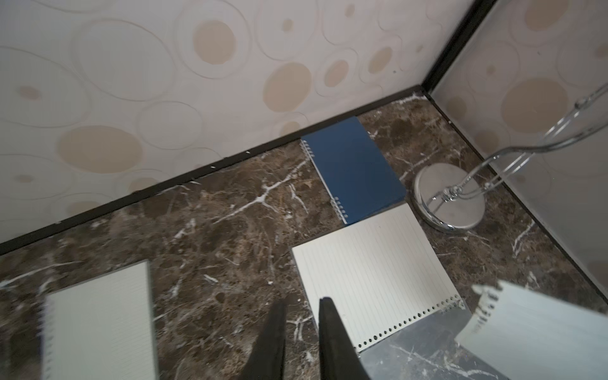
the dark-blue notebook at (351, 168) → the small notebook at (98, 325) length = 506 mm
approx. length of the dark-blue notebook at (351, 168) = 217 mm
